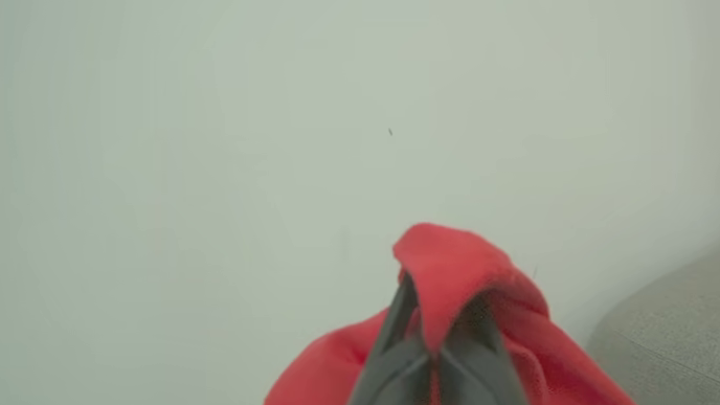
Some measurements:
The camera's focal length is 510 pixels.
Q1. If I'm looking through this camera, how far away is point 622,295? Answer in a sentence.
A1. The camera is 30.3 inches from point 622,295.

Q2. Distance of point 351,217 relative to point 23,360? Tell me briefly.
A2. 14.3 inches

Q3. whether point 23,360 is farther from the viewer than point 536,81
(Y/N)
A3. N

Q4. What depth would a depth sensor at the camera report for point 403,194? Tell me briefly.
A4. 24.8 inches, roughly.

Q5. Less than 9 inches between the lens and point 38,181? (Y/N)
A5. N

